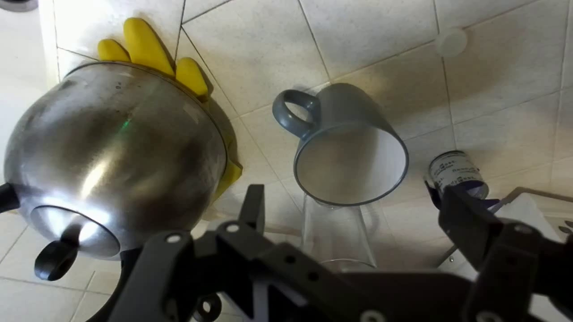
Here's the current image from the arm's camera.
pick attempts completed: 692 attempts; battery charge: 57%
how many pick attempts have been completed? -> 692 pick attempts have been completed.
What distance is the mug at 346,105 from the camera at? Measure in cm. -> Estimated at 28.6 cm.
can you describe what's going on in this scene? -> A robot's black gripper is over a light tiled surface, with a grey mug lying near the middle. There's a shiny metal kettle with black handles beside something bright yellow, plus a clear glass-like item and a small labelled container.
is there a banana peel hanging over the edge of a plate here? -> no, there isn't
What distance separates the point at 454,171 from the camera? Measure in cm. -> It's 37.9 cm away.
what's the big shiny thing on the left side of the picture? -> a metal kettle
